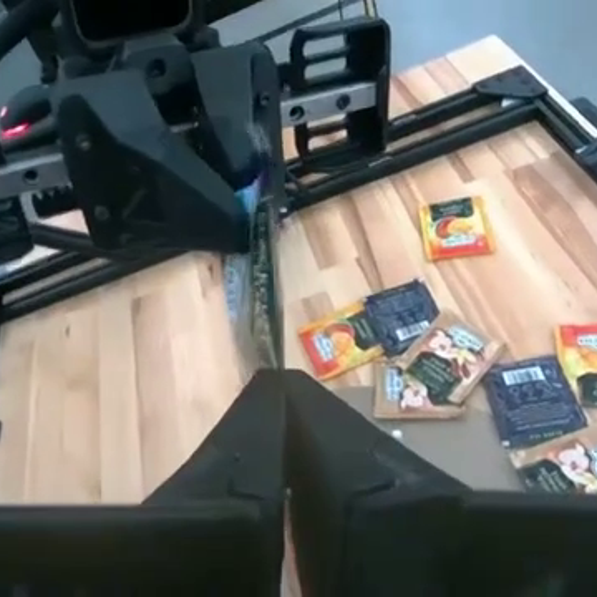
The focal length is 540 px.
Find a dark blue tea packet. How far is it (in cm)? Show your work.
Position in the image: (402, 307)
Edges: (375, 329), (434, 301)
Apparent size = sqrt((434 - 375)^2 + (329 - 301)^2) = 65 px
Real size: about 6.3 cm
Distance = focal length * real size / apparent size = 540 * 6.3 / 65 = 52.3 cm
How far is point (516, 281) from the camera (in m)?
0.511
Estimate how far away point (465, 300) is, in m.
0.519
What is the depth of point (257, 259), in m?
0.140
